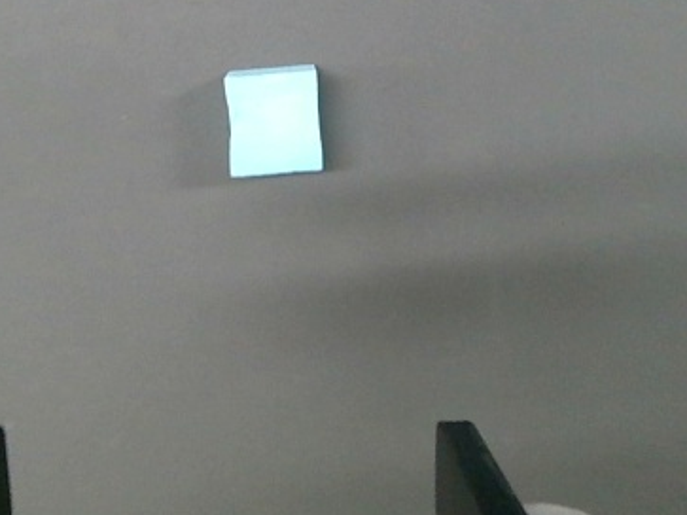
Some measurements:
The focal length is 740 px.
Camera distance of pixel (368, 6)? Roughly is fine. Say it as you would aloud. Forty-seven centimetres
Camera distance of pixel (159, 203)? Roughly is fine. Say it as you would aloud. Fifty-one centimetres
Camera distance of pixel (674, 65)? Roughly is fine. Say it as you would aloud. Fifty centimetres
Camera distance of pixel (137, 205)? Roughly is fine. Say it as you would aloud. Fifty centimetres
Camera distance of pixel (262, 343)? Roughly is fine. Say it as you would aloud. Fifty-four centimetres
